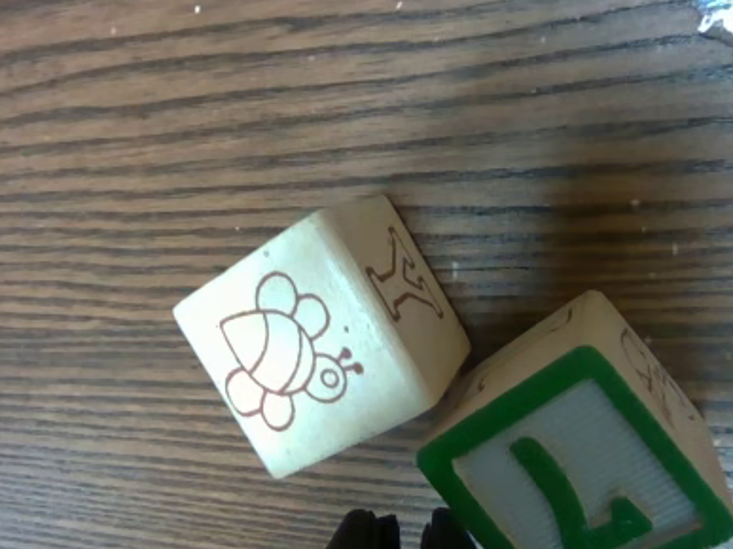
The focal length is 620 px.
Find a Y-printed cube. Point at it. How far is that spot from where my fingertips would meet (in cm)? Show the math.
Where the fingertips would meet: at (380, 544), depth ≈ 9.5 cm
Y-printed cube: at (322, 332), depth ≈ 8.3 cm
Forward = object depth − fingertip depth = 8.3 − 9.5 = -1.2 cm
Right of the fingertips ≈ -0.8 cm
Down from the fingertips ≈ -3.3 cm
Straight-line distance = √(forward² + right² + down²) = √((-1.2)² + (-0.8)² + (-3.3)²) = 3.6 cm
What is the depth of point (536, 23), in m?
0.092
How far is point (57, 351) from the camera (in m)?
0.142
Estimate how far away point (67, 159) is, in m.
0.127
